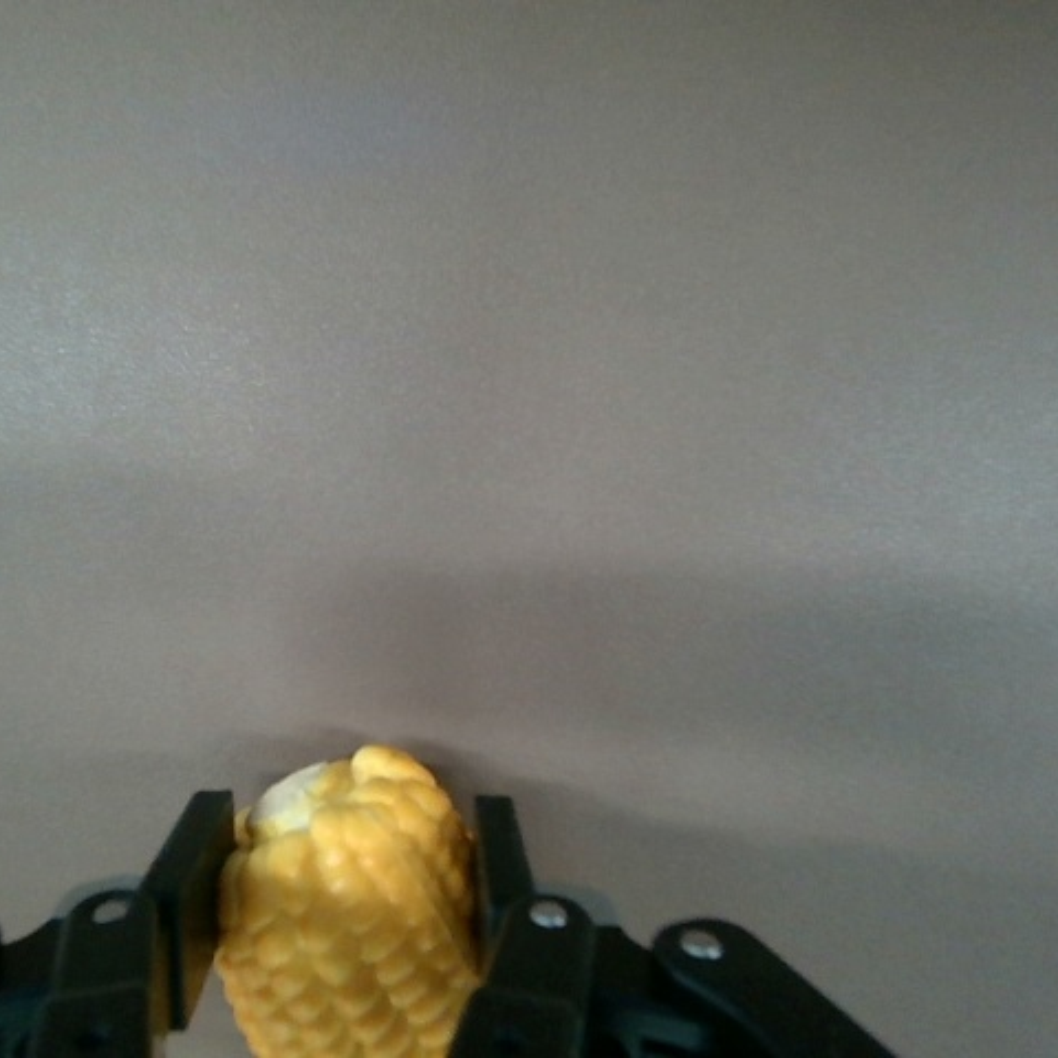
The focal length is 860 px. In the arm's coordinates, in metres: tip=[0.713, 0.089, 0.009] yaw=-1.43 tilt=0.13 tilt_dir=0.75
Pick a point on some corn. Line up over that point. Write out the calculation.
Corn: pixel (347, 953)
Spot straight below the gripper: (357, 842)
Error right in the image ≈ 0.002 m
Error up in the image ≈ -0.006 m
Image right, in the arm's axes = (cos(yaw), sin(yaw)) = (cos(-1.43), sin(-1.43)) = (0.140, -0.990)
Image up, in the arm's axes = (-sin(yaw), cos(yaw)) = (0.990, 0.140)
Move = error right · image right + error up · image up = 0.002 · (0.140, -0.990) + (-0.006) · (0.990, 0.140) = (-0.006, -0.003) m
Goal = tip + move = (0.713, 0.089) + (-0.006, -0.003) = (0.707, 0.086) m
Length of the move = √((-0.006)² + (-0.003)²) = 0.007 m
Already lined up (within 0.02 m)? 0.007 < 0.02, so yes
